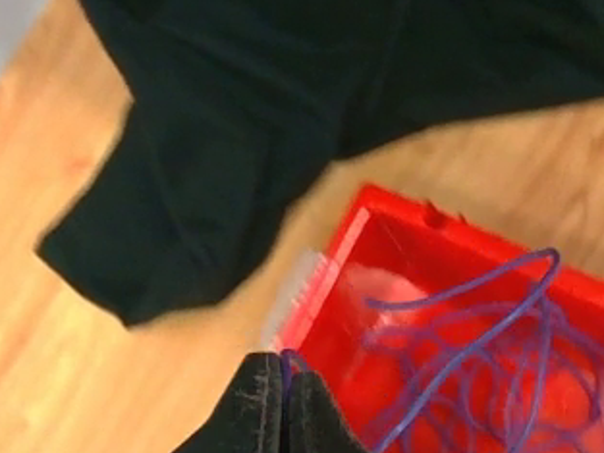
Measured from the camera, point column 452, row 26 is 423 millimeters away.
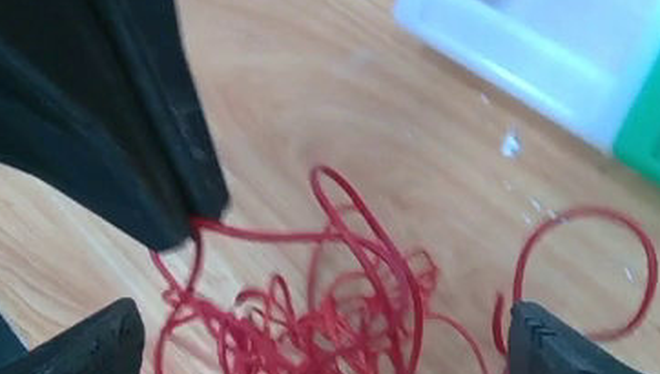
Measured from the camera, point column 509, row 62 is 338 millimeters away.
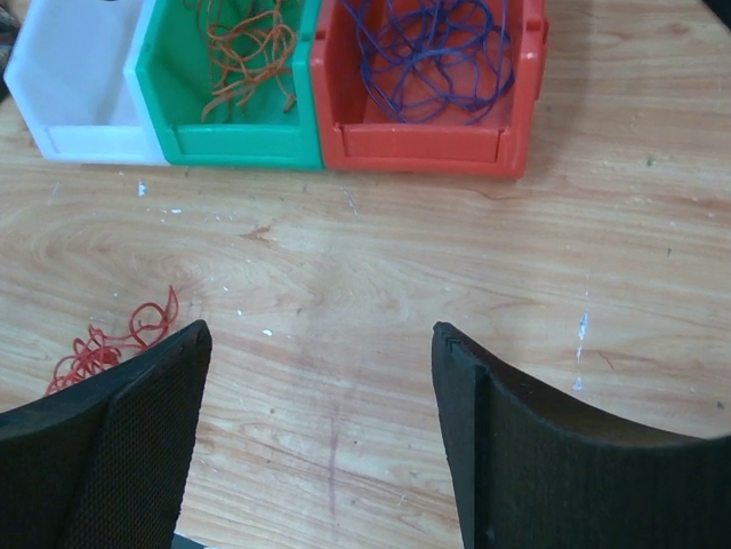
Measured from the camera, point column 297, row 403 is 308 millimeters away.
